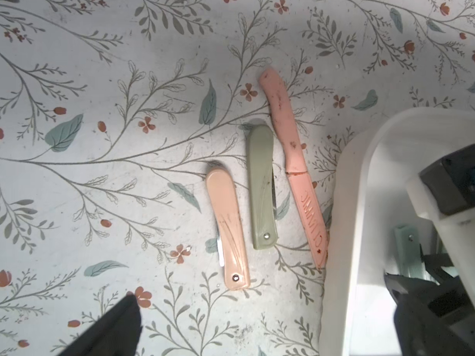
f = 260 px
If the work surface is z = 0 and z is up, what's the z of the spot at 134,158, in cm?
0.0

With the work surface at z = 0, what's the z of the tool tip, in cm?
13.5

